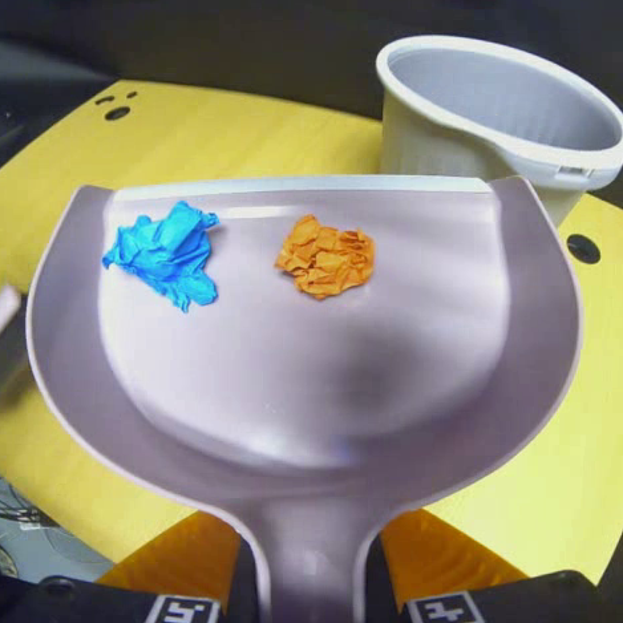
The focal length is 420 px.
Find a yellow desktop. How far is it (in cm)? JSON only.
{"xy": [610, 376], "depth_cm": 32.7}
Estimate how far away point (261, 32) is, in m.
0.46
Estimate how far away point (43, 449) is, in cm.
32.8
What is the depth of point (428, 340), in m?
0.16
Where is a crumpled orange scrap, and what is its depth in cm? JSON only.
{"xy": [326, 257], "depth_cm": 16.6}
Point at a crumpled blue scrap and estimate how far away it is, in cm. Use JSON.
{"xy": [165, 254], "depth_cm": 16.2}
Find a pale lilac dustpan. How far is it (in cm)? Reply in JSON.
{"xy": [304, 350], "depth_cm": 15.6}
